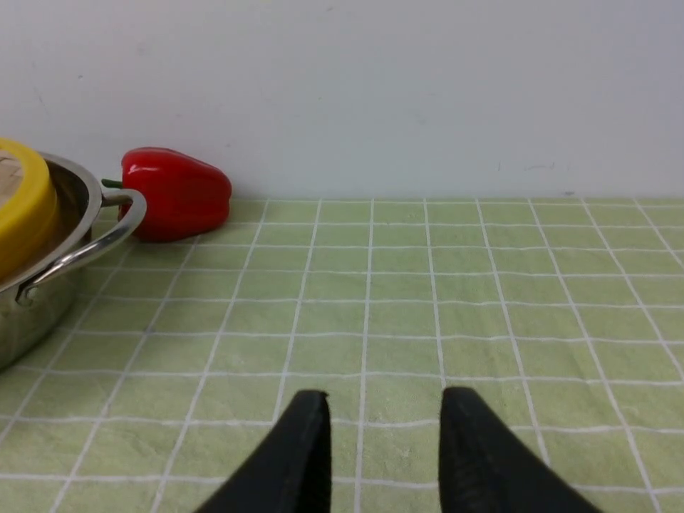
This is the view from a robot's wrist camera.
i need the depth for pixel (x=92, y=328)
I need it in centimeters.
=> ~44.1 centimeters
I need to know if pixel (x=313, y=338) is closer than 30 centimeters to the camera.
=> No
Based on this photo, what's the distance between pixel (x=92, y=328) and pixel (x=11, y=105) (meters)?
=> ~0.253 meters
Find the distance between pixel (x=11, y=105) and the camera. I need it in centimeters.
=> ~57.5 centimeters
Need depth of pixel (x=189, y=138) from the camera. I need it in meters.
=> ~0.585 meters
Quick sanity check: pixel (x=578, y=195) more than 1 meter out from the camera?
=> No
